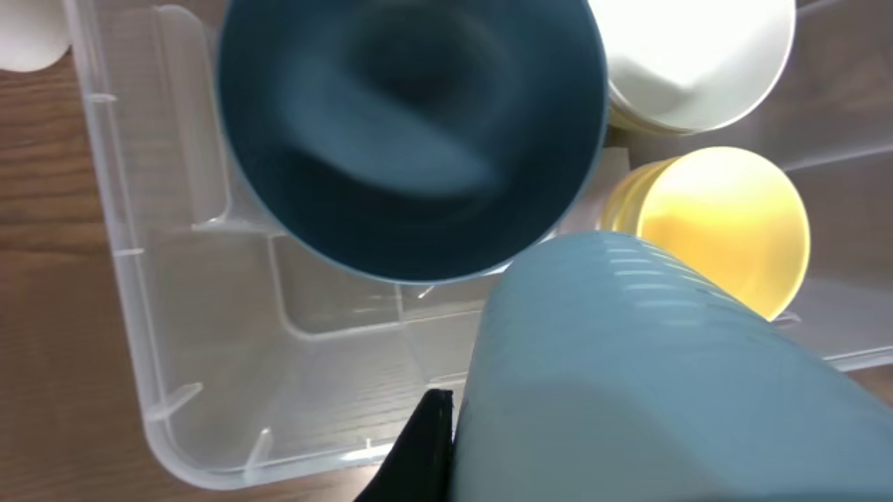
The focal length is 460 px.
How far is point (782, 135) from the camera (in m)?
0.323
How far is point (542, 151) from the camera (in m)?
0.242
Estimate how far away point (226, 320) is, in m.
0.211
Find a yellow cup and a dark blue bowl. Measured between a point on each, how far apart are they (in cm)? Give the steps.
Yellow cup: at (708, 202), depth ≈ 21.1 cm
Dark blue bowl: at (413, 109), depth ≈ 25.6 cm
Offset across the image ≈ 15.3 cm
Depth offset = 25.6 − 21.1 = 4.5 cm
Straight-line distance = √(offset across the image² + depth offset²) = √(15.3² + 4.5²) = 15.9 cm
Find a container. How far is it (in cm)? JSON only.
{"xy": [293, 353], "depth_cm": 28.9}
